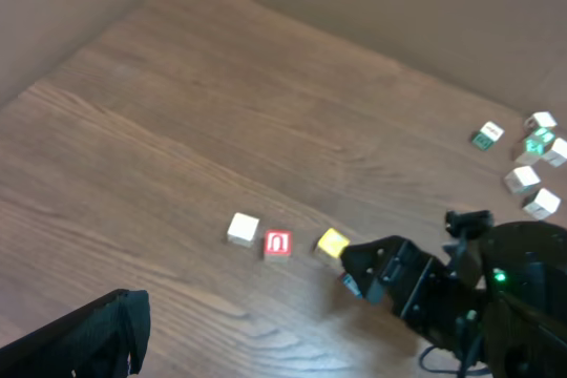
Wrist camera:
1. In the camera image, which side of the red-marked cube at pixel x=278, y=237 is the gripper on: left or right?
Right.
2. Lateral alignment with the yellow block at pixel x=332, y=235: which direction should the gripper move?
Right.
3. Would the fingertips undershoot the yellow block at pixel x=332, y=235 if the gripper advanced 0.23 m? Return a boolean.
True
